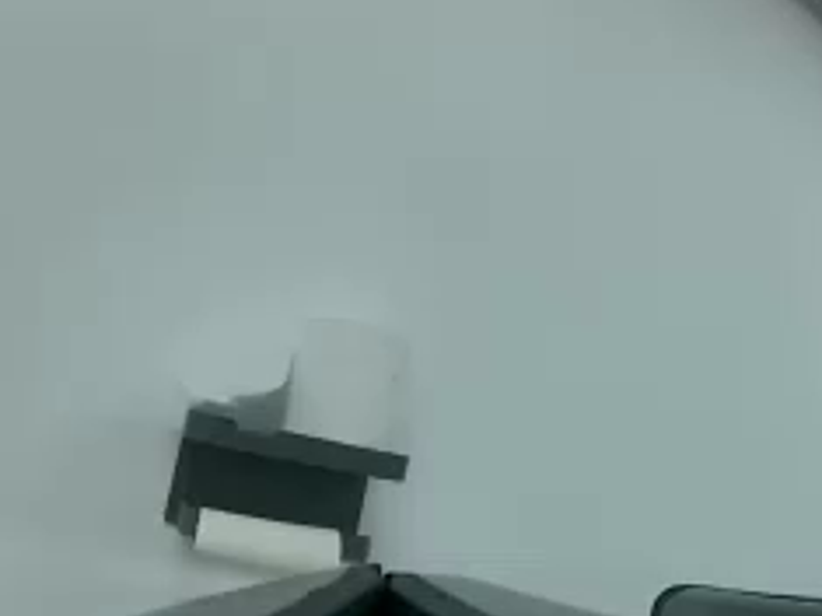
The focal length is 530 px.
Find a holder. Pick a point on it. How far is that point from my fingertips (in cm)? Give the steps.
Where the fingertips would meet: pixel (417, 563), depth ≈ 11.0 cm
Holder: pixel (281, 477), depth ≈ 45.4 cm
Forward = object depth - fingertip depth = 45.4 - 11.0 = 34.4 cm
Right of the fingertips ≈ -9.7 cm
Down from the fingertips ≈ 8.7 cm
Total distance = √(forward² + right² + down²) = √(34.4² + (-9.7)² + 8.7²) = 36.8 cm
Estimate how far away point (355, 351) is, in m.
0.51
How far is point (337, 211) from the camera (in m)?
0.53
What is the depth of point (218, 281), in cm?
47.3
